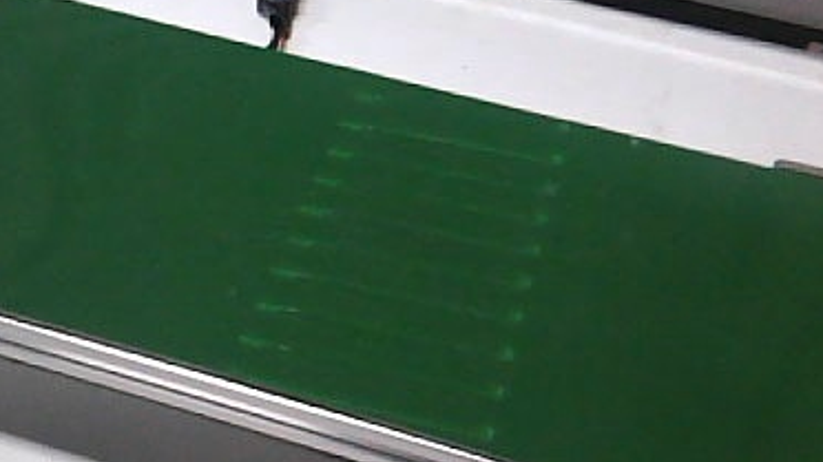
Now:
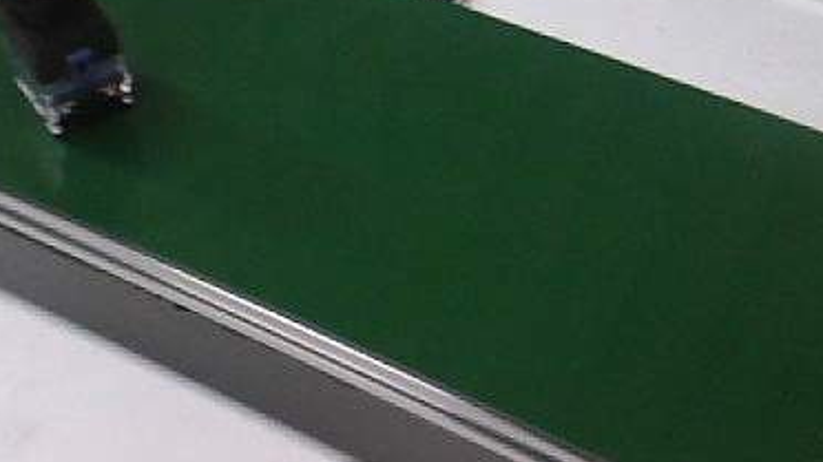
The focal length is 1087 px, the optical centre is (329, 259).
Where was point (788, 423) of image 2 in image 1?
[602, 386]
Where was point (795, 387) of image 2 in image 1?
[605, 354]
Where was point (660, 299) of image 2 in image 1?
[476, 290]
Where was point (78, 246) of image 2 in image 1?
out of view
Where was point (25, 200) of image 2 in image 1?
out of view
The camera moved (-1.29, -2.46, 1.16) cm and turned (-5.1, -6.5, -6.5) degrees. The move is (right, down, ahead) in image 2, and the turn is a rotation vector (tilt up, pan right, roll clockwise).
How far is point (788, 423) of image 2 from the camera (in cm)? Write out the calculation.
In image 1: (602, 386)
Lens distortion: small
Corrected for the turn = (602, 386) rotated by (5.1, 6.5, 6.5) degrees = (723, 329)
Shift in y = 329 - 423 = -94 px
Pixels from centre = 329 - 259 = 70 px
Depth = (focal length · move down - pixels from centre · move ahead) / shift = (1087 · (-2.46) - 70 · 1.16) / (-94) = (-2674.02 - 81.2) / (-94) = -2755.22 / (-94) = 29.3 cm
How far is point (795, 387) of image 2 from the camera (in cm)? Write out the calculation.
In image 1: (605, 354)
Lens distortion: small
Corrected for the turn = (605, 354) rotated by (5.1, 6.5, 6.5) degrees = (731, 297)
Shift in y = 297 - 387 = -90 px
Pixels from centre = 297 - 259 = 38 px
Depth = (focal length · move down - pixels from centre · move ahead) / shift = (1087 · (-2.46) - 38 · 1.16) / (-90) = (-2674.02 - 44.08) / (-90) = -2718.1 / (-90) = 30.2 cm
